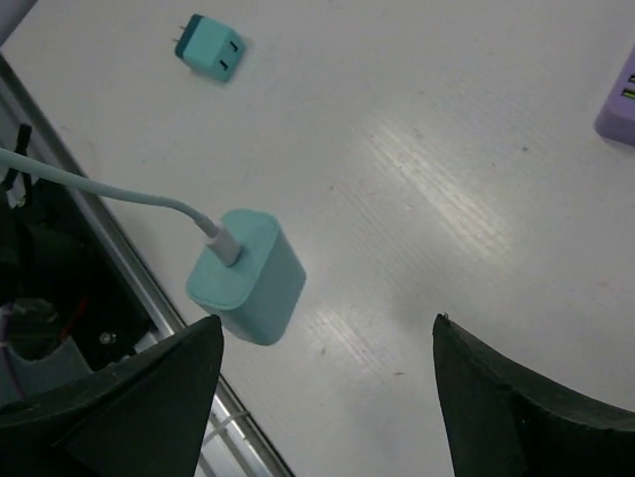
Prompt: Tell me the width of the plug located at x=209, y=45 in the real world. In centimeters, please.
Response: 5.1 cm

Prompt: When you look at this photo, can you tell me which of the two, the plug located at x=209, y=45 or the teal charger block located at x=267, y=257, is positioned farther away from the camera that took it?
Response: The plug

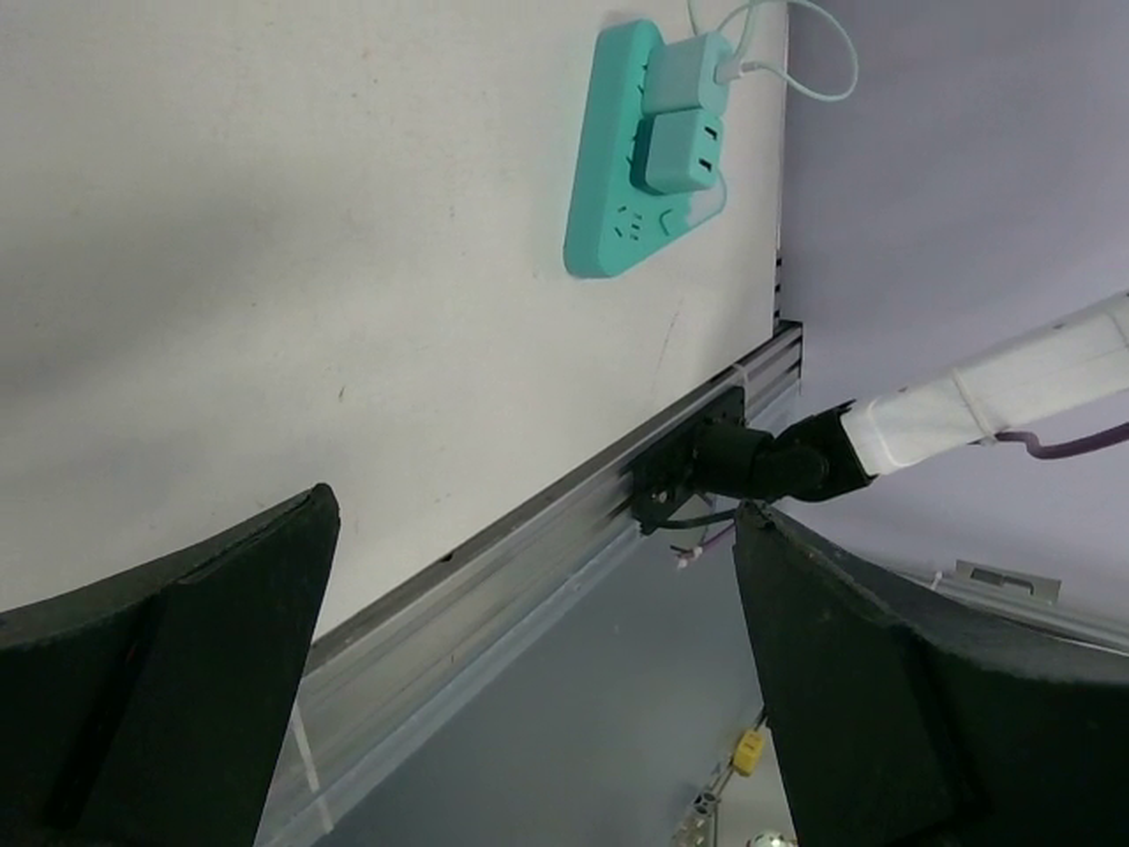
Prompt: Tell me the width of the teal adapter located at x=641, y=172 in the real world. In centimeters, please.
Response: 8.3 cm

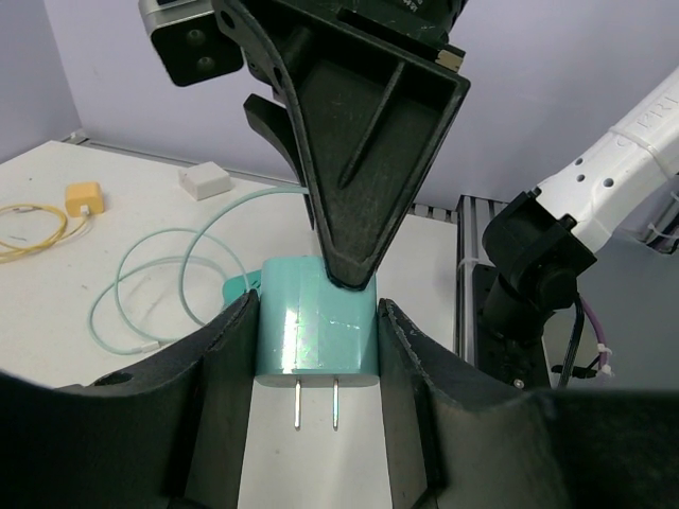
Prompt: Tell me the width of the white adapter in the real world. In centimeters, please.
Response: 7.3 cm

